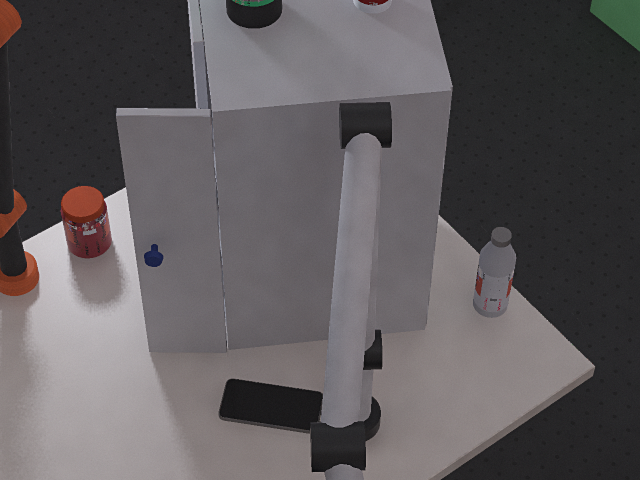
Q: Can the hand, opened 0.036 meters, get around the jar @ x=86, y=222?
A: No
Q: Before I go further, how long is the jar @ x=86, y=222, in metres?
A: 0.12 meters
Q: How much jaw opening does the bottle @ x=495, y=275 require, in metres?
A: 0.05 meters
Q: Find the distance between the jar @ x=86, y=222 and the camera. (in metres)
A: 2.39 meters
